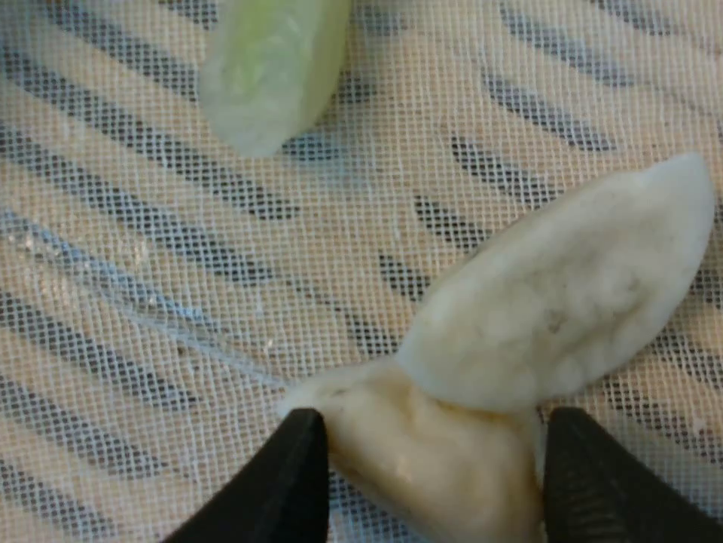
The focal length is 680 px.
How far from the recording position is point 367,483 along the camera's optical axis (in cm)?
11.3

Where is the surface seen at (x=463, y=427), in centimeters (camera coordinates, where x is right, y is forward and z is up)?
(1.7, 11.1, -2.6)

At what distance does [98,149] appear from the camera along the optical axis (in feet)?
0.45

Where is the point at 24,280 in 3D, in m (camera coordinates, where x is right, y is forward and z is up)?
(-0.064, 0.136, -0.002)

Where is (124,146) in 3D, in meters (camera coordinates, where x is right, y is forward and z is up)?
(-0.045, 0.136, 0.024)

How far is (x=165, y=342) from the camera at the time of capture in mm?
133

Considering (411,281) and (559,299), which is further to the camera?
(411,281)

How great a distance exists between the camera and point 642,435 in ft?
0.41

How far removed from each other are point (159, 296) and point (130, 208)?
18 millimetres

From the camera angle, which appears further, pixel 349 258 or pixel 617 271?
pixel 349 258

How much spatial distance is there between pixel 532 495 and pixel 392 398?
0.03 metres

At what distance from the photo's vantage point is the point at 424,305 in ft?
0.38

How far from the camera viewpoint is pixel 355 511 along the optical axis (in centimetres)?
12.7

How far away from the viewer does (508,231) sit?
118 mm

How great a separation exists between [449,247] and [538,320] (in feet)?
0.09

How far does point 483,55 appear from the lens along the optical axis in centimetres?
13.3

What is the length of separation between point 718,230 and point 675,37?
38mm

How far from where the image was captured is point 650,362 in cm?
12.5

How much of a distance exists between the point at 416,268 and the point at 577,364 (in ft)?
0.12

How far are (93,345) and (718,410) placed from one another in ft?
0.39
